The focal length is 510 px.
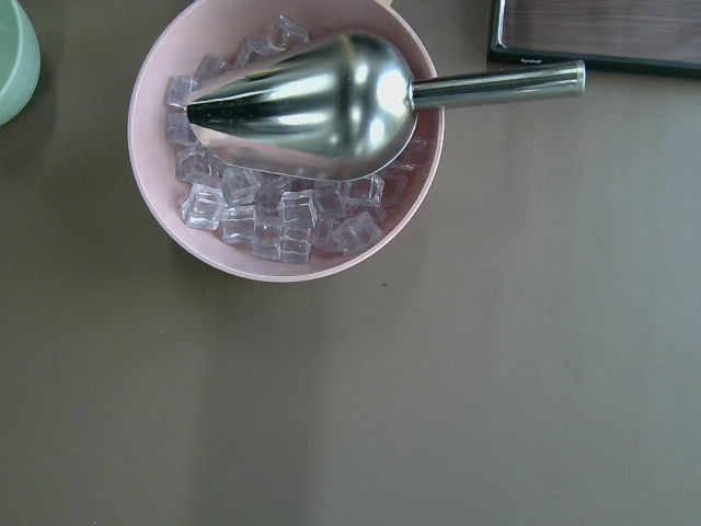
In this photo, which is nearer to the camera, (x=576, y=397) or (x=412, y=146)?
(x=412, y=146)

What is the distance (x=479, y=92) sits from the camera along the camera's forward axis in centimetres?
28.4

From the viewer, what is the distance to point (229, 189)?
0.35 metres

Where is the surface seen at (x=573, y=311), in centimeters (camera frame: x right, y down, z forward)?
(16.9, 3.8, 38.6)

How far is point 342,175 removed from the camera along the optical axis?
321 mm

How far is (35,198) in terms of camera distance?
16.51 inches

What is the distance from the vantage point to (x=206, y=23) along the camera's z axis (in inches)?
13.22

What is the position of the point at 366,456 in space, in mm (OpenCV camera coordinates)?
(11, 149, 387)

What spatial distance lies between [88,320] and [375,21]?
0.32 meters

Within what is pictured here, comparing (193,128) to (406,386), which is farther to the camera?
(406,386)

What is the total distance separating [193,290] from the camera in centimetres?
40.5

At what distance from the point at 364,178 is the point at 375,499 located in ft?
0.79

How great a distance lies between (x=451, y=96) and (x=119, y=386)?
1.080 feet

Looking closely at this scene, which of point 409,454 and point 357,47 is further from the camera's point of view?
point 409,454

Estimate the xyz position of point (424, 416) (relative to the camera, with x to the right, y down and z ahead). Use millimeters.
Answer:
(55, 119, 387)

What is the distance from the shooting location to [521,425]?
1.253 feet

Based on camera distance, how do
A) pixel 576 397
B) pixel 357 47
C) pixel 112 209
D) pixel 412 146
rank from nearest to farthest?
pixel 357 47, pixel 412 146, pixel 576 397, pixel 112 209

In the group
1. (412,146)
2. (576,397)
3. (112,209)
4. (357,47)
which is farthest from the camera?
(112,209)

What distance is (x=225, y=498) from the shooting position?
0.39 m

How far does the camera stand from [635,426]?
377 mm

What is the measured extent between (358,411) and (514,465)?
0.403 ft

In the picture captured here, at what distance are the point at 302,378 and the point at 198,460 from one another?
0.338 feet

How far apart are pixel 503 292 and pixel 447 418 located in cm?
10.5
